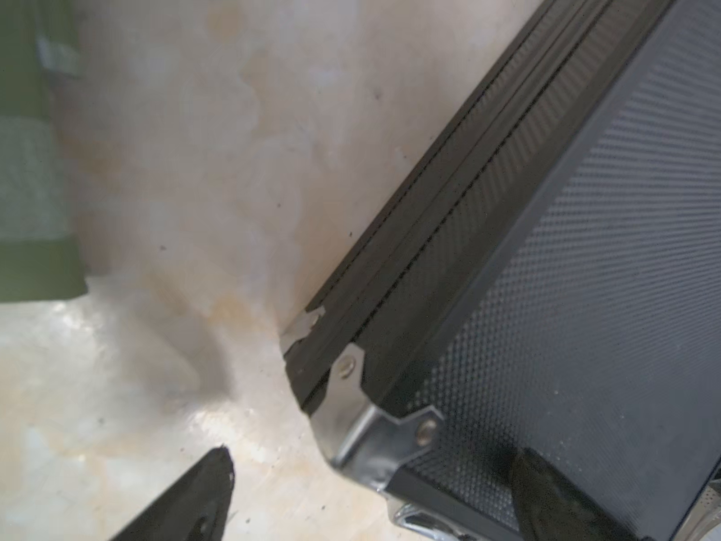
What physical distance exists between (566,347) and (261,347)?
99 millimetres

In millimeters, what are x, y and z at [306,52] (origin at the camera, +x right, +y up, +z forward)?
(-16, 61, 92)

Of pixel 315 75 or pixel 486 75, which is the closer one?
pixel 315 75

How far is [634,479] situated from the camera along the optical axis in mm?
147

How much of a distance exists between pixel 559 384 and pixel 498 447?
2.9 cm

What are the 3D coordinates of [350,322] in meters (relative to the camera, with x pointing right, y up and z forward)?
(-0.003, -0.014, 0.084)

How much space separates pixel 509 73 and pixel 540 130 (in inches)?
1.76

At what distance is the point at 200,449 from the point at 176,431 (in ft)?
0.038

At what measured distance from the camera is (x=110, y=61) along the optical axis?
7.3cm

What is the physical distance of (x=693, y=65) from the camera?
3.39 inches

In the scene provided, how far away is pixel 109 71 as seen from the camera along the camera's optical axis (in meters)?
0.074

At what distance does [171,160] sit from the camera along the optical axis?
3.27 inches

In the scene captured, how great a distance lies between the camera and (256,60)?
0.087m

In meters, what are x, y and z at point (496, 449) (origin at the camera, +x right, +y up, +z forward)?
(0.038, -0.048, 0.085)

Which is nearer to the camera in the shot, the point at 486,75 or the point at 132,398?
the point at 132,398

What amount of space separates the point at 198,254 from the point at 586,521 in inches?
4.50

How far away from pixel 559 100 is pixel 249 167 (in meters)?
0.087

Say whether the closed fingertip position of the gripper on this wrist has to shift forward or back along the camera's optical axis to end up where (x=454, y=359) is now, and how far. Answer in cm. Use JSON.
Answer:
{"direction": "back", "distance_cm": 2.4}

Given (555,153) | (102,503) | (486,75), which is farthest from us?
(486,75)

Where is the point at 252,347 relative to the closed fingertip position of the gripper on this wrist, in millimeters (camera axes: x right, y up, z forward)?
(-37, 27, 11)

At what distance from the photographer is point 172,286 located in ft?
0.295

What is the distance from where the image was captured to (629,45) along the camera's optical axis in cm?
7.6

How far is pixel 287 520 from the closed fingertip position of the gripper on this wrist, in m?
0.070

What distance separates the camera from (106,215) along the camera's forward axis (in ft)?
0.259

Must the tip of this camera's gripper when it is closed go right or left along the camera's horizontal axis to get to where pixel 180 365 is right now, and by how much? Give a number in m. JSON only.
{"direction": "left", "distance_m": 0.057}

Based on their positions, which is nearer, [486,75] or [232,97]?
[232,97]

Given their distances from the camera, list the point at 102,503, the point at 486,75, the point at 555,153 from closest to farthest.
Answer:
the point at 555,153
the point at 102,503
the point at 486,75
